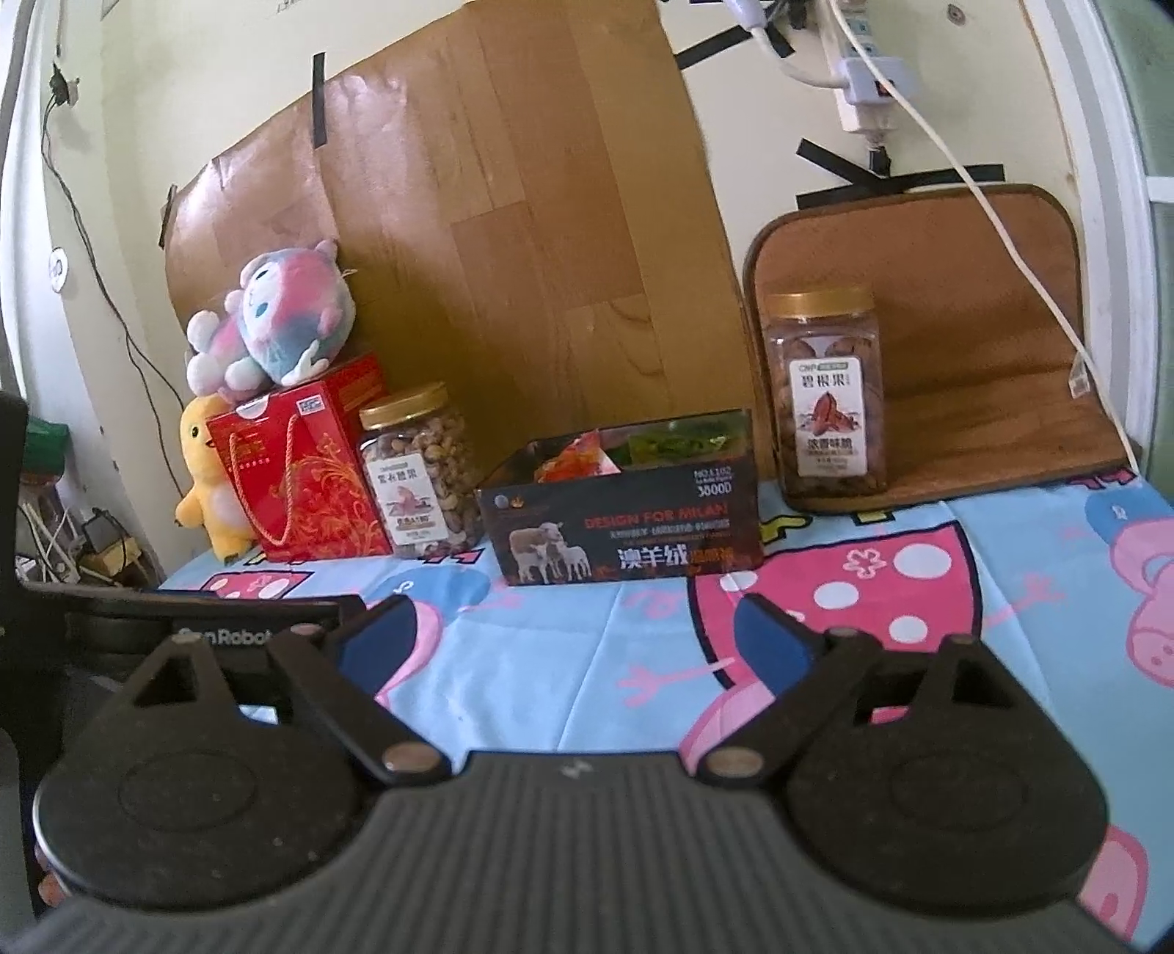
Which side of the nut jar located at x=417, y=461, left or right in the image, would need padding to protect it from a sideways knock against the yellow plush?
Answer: Left.
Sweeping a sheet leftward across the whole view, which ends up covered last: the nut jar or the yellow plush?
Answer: The yellow plush.
